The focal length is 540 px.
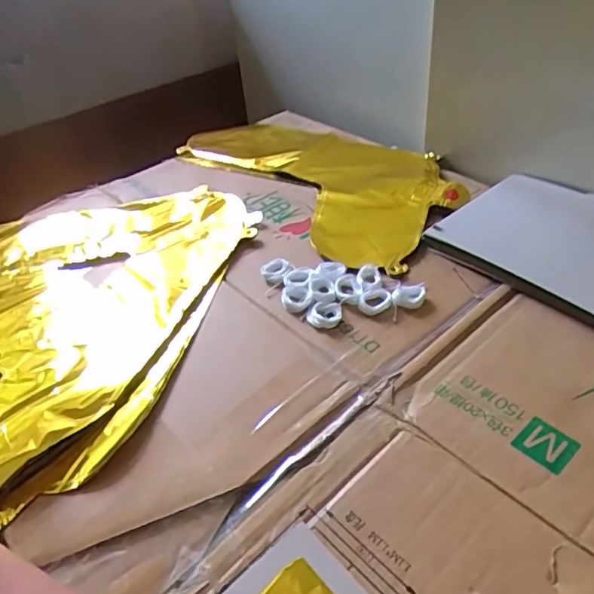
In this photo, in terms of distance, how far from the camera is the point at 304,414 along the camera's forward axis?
40.2 cm

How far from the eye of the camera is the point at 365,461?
365 mm

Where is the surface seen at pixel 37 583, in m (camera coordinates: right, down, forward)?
(-0.129, 0.142, 0.268)

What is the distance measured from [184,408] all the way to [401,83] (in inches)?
38.31

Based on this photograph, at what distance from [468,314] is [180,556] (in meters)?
0.300

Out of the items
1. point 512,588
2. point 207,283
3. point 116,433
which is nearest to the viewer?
point 512,588

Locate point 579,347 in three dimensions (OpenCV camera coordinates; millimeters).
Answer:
(227, 40, 433)

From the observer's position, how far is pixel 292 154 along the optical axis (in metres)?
0.742

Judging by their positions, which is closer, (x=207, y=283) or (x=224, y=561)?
(x=224, y=561)

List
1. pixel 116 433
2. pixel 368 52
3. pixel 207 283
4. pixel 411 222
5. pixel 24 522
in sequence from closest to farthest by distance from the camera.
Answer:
pixel 24 522 < pixel 116 433 < pixel 207 283 < pixel 411 222 < pixel 368 52

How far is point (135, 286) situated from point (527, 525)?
374 millimetres

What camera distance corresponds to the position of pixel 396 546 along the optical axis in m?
0.321

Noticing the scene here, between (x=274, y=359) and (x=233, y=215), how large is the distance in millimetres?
227

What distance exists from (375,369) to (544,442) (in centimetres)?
12.9

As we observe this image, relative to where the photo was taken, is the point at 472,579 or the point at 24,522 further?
the point at 24,522

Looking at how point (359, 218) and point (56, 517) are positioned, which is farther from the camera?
point (359, 218)

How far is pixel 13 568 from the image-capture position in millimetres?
268

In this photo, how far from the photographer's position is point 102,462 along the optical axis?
14.96 inches

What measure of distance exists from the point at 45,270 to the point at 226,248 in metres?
0.190

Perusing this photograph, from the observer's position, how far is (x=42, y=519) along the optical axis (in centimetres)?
35.2

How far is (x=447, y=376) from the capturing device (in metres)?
0.418

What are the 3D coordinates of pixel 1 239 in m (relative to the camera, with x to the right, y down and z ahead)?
(-0.349, -0.068, 0.637)

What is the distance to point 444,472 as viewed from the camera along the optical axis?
13.93 inches
